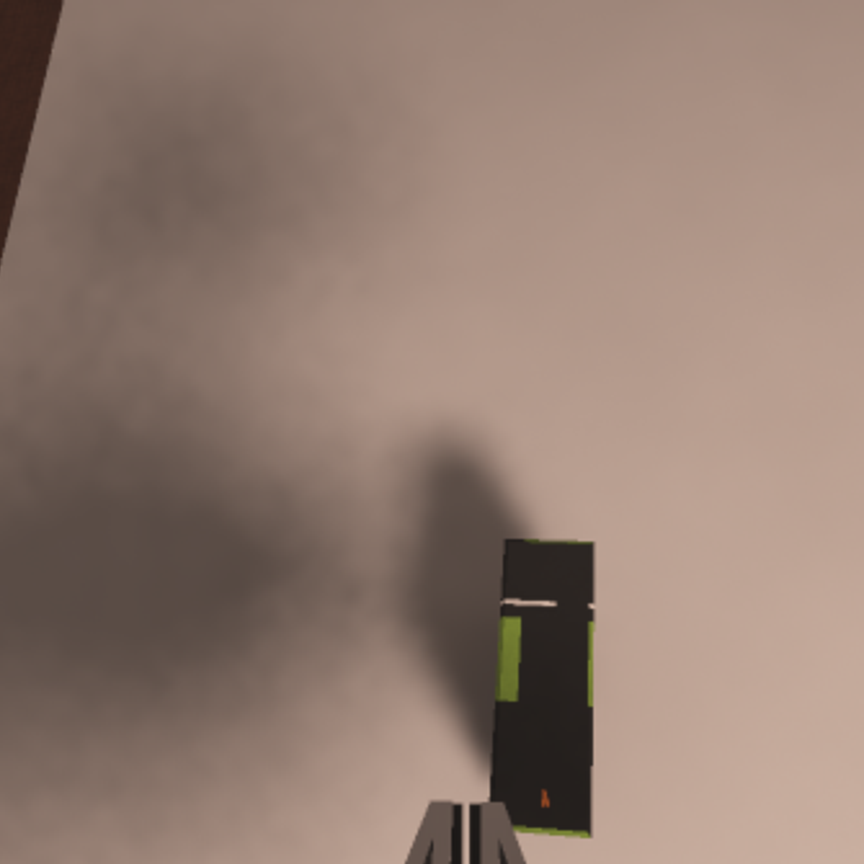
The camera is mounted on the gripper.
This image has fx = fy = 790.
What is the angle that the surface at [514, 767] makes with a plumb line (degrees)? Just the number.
90

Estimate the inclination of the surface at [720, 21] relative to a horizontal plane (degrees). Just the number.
0

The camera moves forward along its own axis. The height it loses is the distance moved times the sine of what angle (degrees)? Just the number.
62

